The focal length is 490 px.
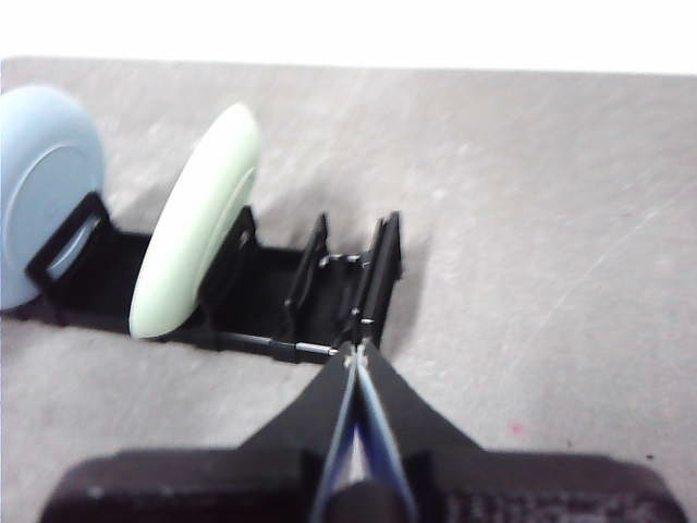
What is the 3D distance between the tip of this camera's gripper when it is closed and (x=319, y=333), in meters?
0.29

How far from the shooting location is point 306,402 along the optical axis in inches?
3.71

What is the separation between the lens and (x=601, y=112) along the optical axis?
604mm

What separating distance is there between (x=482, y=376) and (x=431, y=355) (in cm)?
4.4

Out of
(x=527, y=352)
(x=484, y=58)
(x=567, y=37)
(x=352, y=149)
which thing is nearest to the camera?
(x=527, y=352)

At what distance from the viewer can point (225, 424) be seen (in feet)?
1.26

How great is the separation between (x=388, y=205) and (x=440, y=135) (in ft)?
0.45

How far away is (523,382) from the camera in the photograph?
38.3 cm

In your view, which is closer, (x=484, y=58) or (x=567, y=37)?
(x=567, y=37)

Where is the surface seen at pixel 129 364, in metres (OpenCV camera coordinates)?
(-0.200, 0.092, 0.432)

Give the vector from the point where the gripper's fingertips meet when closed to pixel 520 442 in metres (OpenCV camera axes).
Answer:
(0.117, 0.105, 0.219)

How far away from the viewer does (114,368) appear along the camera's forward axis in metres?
0.43

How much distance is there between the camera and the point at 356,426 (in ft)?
0.38

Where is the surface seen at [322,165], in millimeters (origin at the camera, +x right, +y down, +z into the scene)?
(-42, -115, 594)

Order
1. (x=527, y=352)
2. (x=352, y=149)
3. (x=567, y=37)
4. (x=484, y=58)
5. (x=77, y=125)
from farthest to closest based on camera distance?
(x=484, y=58), (x=567, y=37), (x=352, y=149), (x=77, y=125), (x=527, y=352)

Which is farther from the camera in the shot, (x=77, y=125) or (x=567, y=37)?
(x=567, y=37)

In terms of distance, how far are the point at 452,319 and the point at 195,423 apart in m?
0.23

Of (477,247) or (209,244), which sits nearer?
(209,244)

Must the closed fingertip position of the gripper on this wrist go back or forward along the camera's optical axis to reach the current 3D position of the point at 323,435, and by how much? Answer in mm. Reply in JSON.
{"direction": "back", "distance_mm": 51}

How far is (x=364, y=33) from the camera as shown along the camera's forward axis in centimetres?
72.3

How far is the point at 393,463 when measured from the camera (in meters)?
0.08

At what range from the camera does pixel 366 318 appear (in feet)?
1.14

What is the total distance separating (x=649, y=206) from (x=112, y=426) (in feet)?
1.74

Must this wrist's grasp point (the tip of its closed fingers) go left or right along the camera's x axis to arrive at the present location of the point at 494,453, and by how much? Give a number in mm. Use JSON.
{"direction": "right", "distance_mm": 16}

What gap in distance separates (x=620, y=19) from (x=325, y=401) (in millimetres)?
712

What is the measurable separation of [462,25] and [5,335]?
655 millimetres

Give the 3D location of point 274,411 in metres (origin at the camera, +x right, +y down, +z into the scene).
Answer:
(-0.065, 0.120, 0.389)
